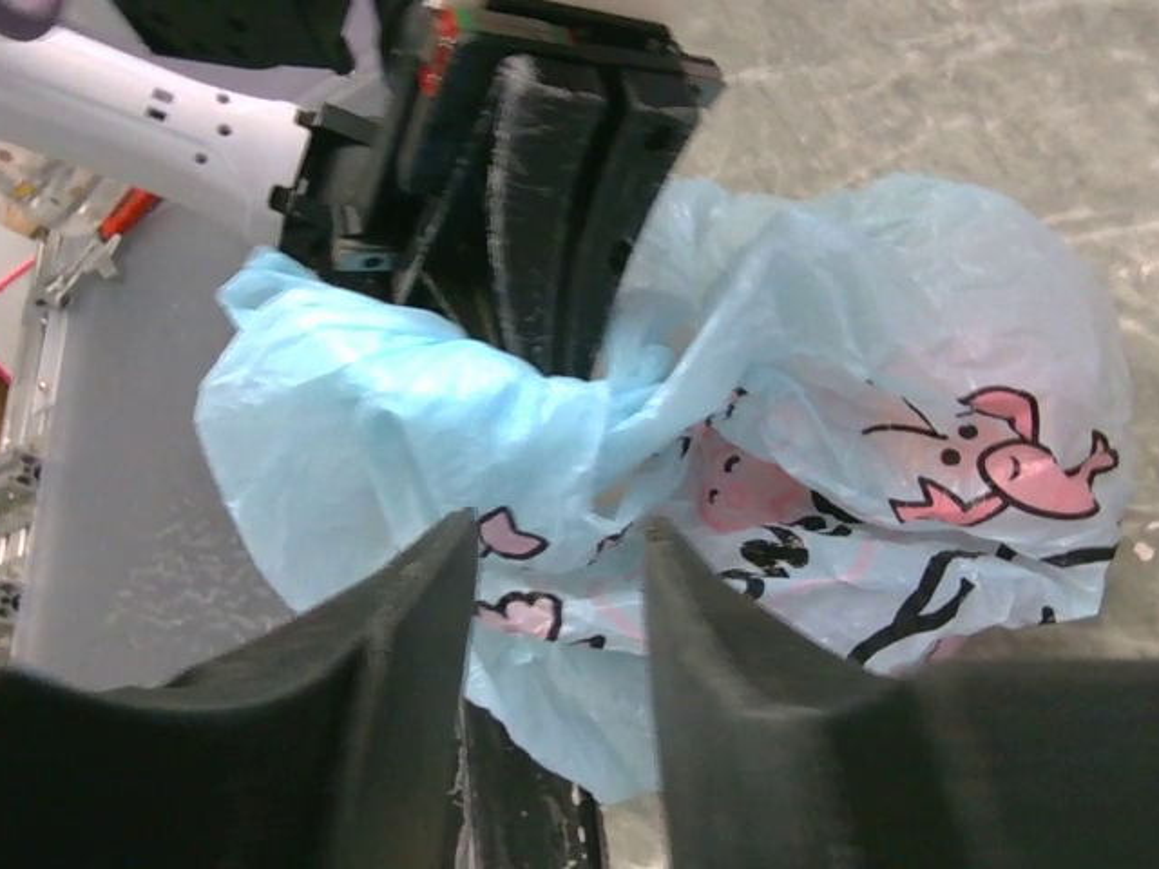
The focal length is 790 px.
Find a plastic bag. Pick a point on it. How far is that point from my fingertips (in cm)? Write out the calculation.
Where the fingertips would meet: pixel (556, 529), depth ≈ 14.9 cm
Plastic bag: pixel (857, 406), depth ≈ 23.6 cm
Ahead = object depth − fingertip depth = 23.6 − 14.9 = 8.7 cm
Right of the fingertips ≈ 8.7 cm
Down from the fingertips ≈ -2.6 cm
Total distance = √(ahead² + right² + down²) = √(8.7² + 8.7² + (-2.6)²) = 12.6 cm
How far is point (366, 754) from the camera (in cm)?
7.6
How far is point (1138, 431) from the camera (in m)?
0.33
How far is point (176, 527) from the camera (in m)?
0.59
